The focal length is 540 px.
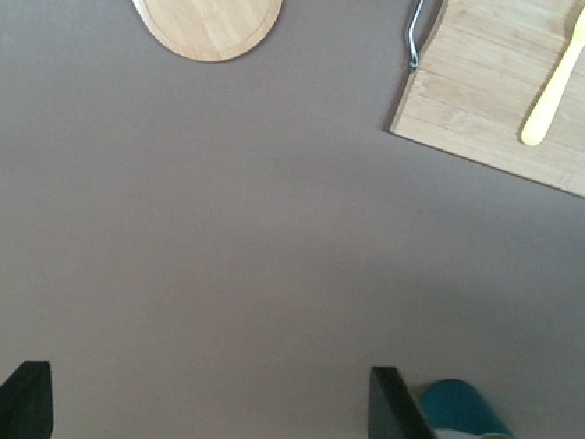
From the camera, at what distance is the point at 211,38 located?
0.489 meters

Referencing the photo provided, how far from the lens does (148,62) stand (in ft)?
1.631

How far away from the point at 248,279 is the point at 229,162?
126mm

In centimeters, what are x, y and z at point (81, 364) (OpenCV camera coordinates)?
(-22.9, 15.7, 57.5)

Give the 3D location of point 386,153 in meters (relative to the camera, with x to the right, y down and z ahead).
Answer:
(0.094, -0.066, 0.551)

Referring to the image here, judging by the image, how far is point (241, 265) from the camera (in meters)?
0.566

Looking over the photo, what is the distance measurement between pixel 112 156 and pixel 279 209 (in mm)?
175

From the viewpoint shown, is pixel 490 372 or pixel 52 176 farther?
pixel 490 372

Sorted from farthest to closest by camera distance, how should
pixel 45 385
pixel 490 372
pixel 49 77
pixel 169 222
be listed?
pixel 490 372
pixel 169 222
pixel 49 77
pixel 45 385

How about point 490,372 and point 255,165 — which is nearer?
point 255,165

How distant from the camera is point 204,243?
1.817ft

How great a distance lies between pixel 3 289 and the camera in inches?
21.30

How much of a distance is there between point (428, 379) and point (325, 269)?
7.13 inches

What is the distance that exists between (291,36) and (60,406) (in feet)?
1.527

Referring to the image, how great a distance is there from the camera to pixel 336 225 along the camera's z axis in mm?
566

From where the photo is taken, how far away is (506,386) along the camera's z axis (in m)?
0.646

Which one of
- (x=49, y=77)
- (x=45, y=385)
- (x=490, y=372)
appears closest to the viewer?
(x=45, y=385)

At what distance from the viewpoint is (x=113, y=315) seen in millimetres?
564

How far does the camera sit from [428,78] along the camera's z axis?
0.519 metres

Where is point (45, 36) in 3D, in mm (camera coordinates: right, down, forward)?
(-232, -171, 478)

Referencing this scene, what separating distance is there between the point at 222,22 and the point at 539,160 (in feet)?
1.120

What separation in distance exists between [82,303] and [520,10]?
1.704 feet

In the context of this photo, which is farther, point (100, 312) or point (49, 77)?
point (100, 312)
